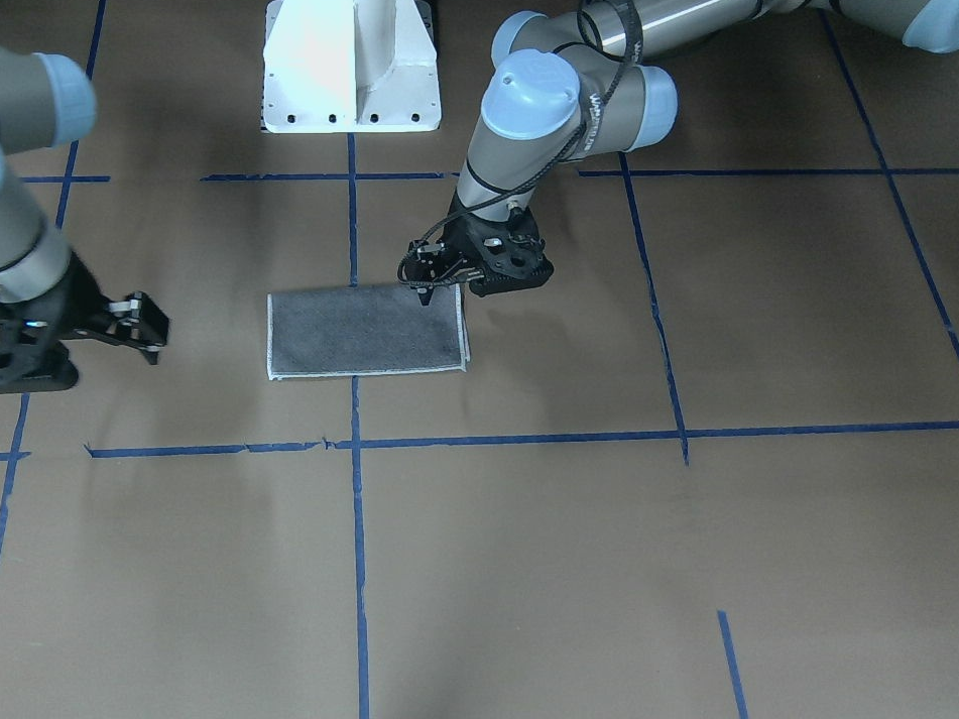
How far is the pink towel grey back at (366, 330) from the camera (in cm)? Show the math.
Edges: (268, 335), (464, 326)
Actual size ≈ 25.0 cm
Size in pixels = √((464 − 268)² + (335 − 326)²) = 196 px
Focal length ≈ 700 px
Depth = focal length × actual size / size in pixels = 700 × 25.0 / 196 = 89.3 cm
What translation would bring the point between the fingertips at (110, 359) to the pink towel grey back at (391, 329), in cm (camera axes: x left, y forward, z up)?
-28.1, 18.6, 3.9
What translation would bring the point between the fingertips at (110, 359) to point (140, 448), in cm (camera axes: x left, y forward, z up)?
1.3, 11.4, -10.4
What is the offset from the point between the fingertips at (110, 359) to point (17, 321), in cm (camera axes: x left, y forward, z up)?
-0.3, -17.4, 2.9
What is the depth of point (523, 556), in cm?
78.9
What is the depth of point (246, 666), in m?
0.731
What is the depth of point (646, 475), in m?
0.837
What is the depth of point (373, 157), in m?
1.010
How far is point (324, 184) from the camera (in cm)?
98.8
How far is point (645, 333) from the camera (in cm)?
91.5
